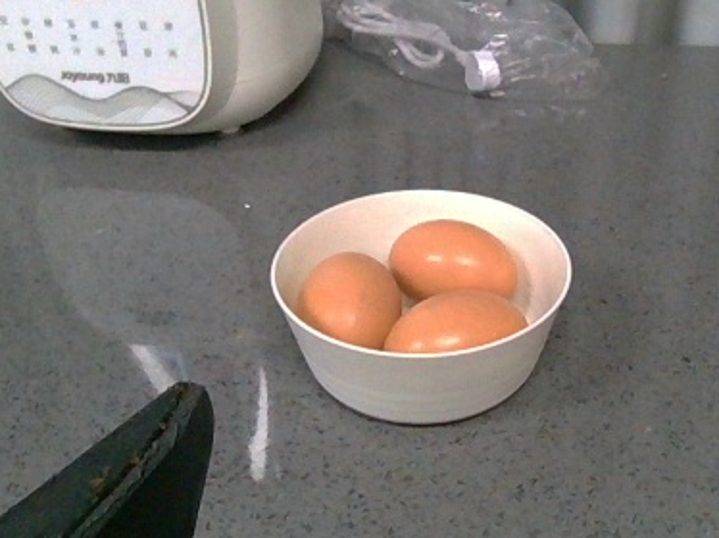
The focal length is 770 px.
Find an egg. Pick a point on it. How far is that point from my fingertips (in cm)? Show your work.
Where the fingertips would meet: at (505, 404), depth ~ 10.0 cm
Egg: at (454, 319), depth ~ 27.5 cm
Ahead = object depth - fingertip depth = 27.5 - 10.0 = 17.5 cm
Right of the fingertips ~ -0.5 cm
Down from the fingertips ~ 0.9 cm
Distance = sqrt(ahead**2 + right**2 + down**2) = sqrt(17.5**2 + (-0.5)**2 + 0.9**2) = 17.5 cm
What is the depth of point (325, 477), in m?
0.268
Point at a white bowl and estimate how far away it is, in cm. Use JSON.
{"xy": [381, 385], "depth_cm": 26.9}
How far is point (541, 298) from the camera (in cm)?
31.4
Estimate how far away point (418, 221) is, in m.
0.347
